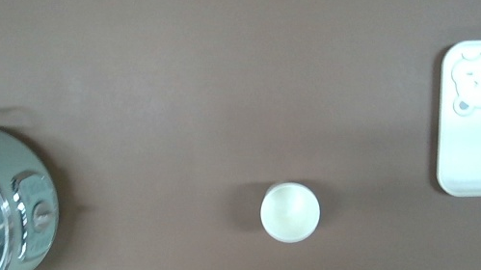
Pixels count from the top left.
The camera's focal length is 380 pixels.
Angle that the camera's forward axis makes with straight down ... 2°
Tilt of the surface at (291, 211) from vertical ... 84°
